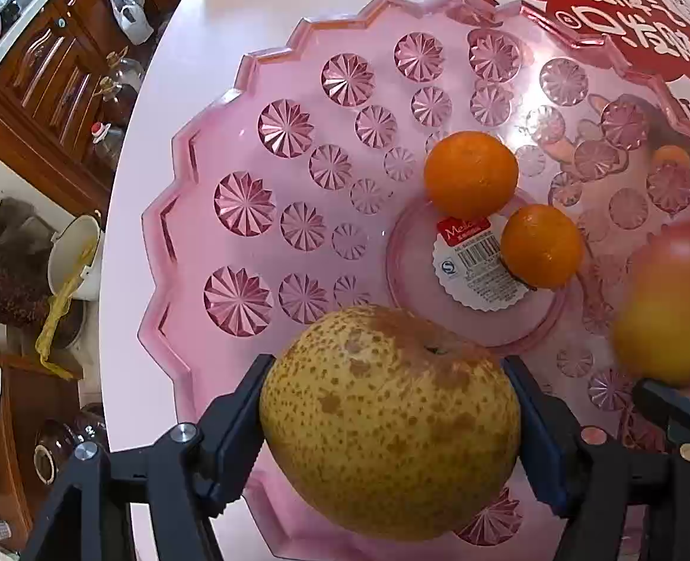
From the camera's viewpoint, the farther of the spot at pixel (334, 501) and the spot at pixel (235, 198) is the spot at pixel (235, 198).
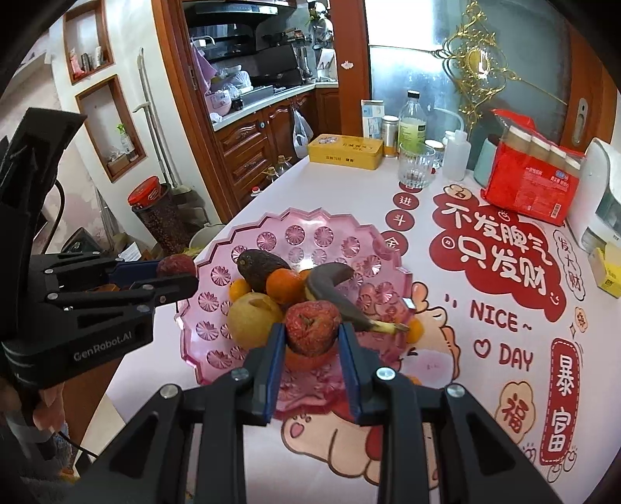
From the camera's viewpoint, the farther of the spot at pixel (227, 110) and the spot at pixel (212, 224) is the spot at pixel (212, 224).
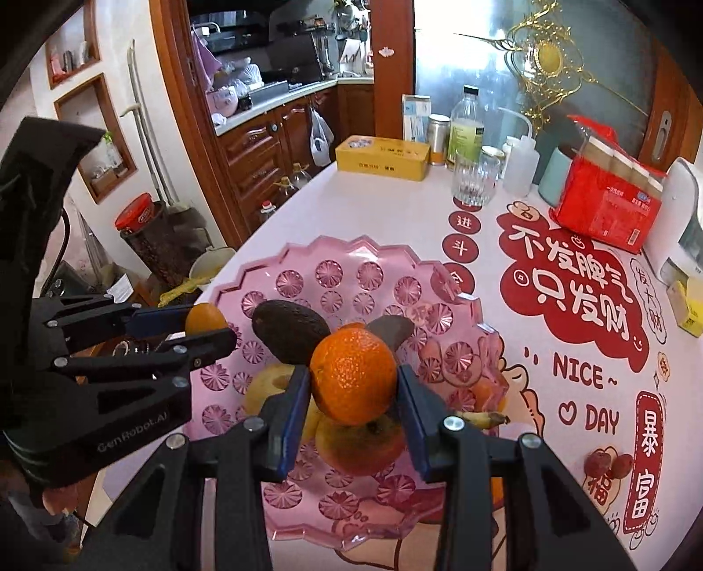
From the camera's viewpoint, the farther of the spot at pixel (445, 167) and the spot at pixel (200, 437) is the spot at pixel (445, 167).
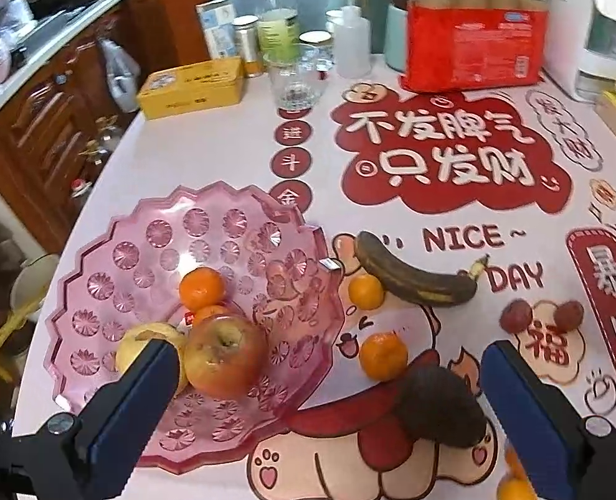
From the camera's viewpoint, the farther of the spot at pixel (542, 474) and the spot at pixel (328, 387) is the spot at pixel (328, 387).
